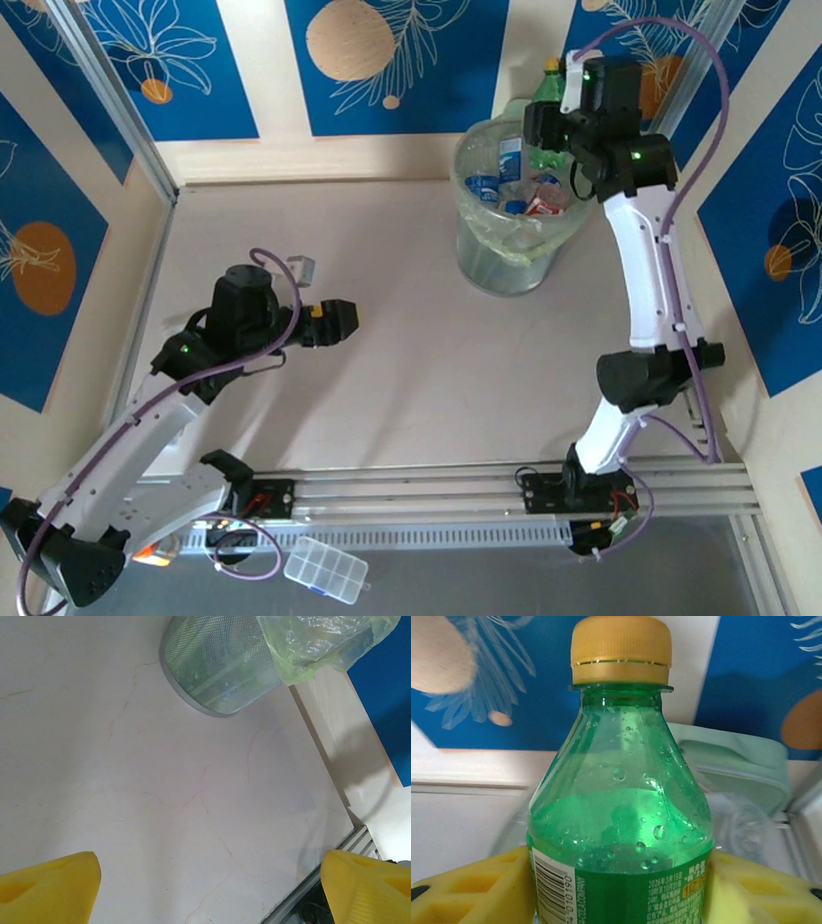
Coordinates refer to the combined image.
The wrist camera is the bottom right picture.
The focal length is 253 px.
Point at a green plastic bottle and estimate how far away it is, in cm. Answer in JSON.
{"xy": [620, 808], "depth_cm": 6.4}
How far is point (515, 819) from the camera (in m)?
0.261
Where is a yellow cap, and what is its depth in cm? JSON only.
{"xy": [622, 648], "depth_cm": 6.7}
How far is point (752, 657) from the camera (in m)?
0.332
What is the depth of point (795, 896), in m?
0.061
